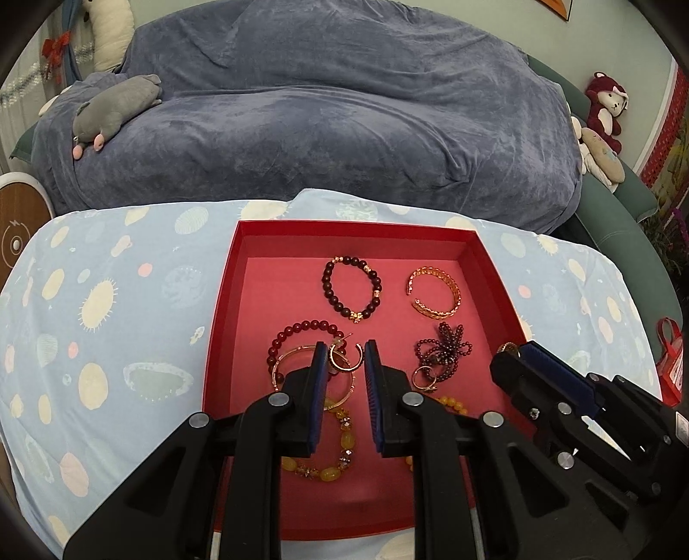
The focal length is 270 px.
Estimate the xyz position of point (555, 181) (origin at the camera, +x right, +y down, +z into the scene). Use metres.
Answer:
(0.806, -0.377, 0.726)

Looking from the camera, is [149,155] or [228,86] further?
[228,86]

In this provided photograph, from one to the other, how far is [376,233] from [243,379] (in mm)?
176

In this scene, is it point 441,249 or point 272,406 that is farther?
point 441,249

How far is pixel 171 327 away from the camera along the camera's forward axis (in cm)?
20.2

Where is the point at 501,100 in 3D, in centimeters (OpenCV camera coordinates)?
(65.3, -75.1, 77.7)

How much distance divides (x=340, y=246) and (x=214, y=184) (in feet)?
1.94

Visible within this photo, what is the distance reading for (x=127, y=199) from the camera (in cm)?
61.3

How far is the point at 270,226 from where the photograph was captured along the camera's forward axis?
0.23 meters

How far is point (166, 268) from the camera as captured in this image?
0.780 feet

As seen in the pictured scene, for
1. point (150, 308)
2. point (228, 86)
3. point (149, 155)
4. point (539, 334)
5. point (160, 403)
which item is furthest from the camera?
point (228, 86)

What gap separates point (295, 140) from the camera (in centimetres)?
61.6

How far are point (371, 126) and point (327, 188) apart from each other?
0.711 feet

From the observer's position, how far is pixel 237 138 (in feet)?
1.94

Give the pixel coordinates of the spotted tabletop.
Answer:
(108, 310)

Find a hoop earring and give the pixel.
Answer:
(345, 356)

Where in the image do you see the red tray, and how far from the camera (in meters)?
(224, 310), 0.182 meters

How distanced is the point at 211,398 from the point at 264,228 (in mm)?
152

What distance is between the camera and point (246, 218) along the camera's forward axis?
0.29 meters

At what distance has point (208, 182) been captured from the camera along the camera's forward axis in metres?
0.65
